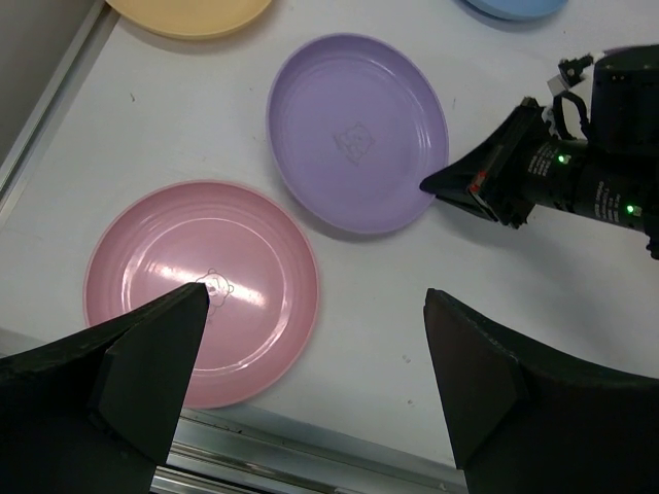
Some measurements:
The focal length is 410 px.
**Question:** Reading the photo left to right like a line of English text, do you come to the pink plate located at column 175, row 257 after or before the photo's centre?
**Answer:** before

**Question:** Which side of the image is free of the pink plate located at column 175, row 257, left or right?
**Answer:** right

